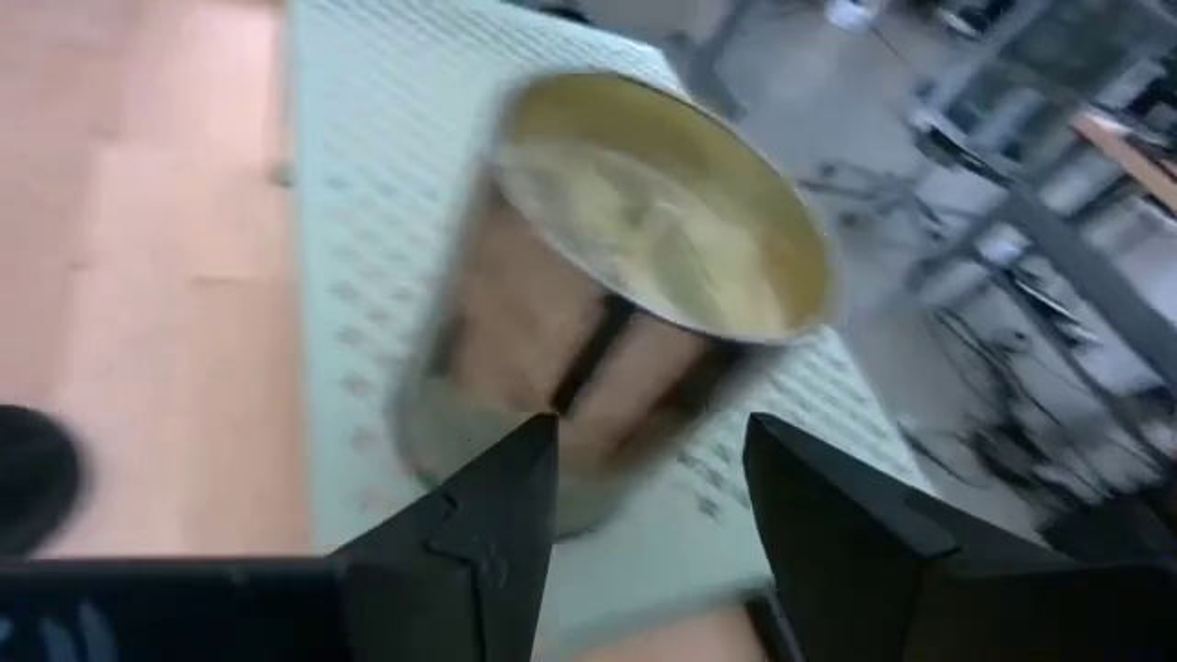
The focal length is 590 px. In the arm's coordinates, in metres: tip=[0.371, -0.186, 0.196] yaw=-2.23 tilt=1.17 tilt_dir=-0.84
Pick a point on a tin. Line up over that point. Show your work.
Tin: at (617, 296)
Where the gripper would land: (648, 434)
Gap right in the picture ≈ -0.019 m
Gap up in the picture ≈ 0.003 m
Picture right, in the arm's axes = (cos(yaw), sin(yaw)) = (cos(-2.23), sin(-2.23)) = (-0.612, -0.790)
Picture up, in the arm's axes = (-sin(yaw), cos(yaw)) = (0.790, -0.612)
Move = gap right × picture right + gap up × picture up = -0.019 × (-0.612, -0.790) + 0.003 × (0.790, -0.612) = (0.014, 0.013) m
Goal = tip + move = (0.371, -0.186) + (0.014, 0.013) = (0.385, -0.173) m
Distance to move = √(0.014² + 0.013²) = 0.019 m
Lined up already (within 0.02 m)? 0.019 < 0.02, so yes
